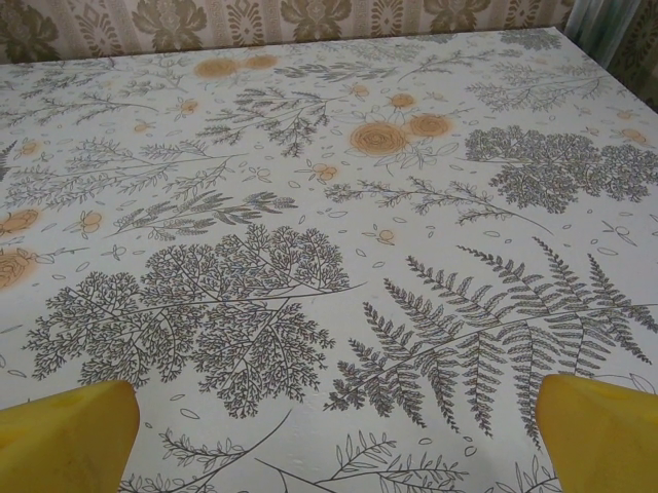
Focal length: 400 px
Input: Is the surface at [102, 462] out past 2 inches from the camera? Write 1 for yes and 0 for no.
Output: 1
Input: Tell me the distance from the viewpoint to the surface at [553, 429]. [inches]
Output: 3.5 inches
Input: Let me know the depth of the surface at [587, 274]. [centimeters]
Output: 20.5 centimeters
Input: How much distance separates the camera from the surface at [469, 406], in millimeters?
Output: 164 millimeters
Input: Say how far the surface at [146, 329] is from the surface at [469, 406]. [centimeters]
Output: 15.0 centimeters
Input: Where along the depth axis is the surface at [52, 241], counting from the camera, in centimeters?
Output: 22.9 centimeters
